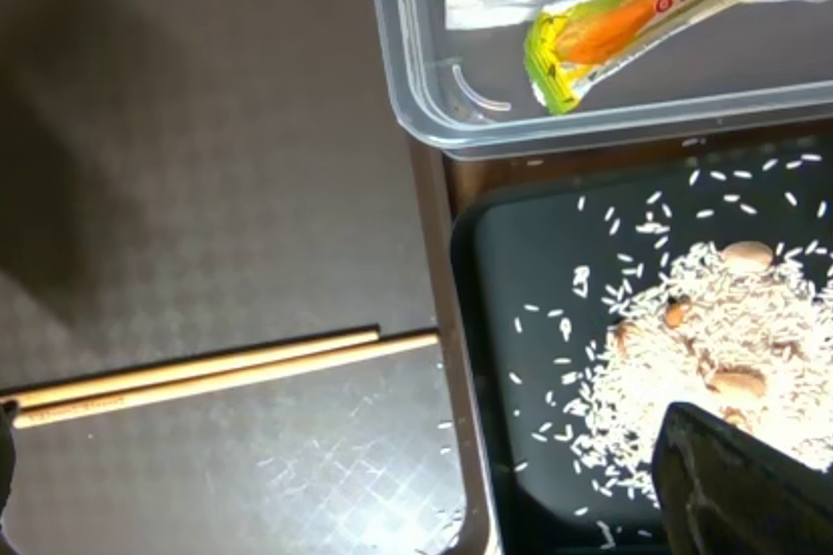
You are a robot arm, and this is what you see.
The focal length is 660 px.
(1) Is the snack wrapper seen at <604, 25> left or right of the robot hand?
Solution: Right.
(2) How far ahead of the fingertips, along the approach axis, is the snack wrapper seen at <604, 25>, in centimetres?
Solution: About 19.2 cm.
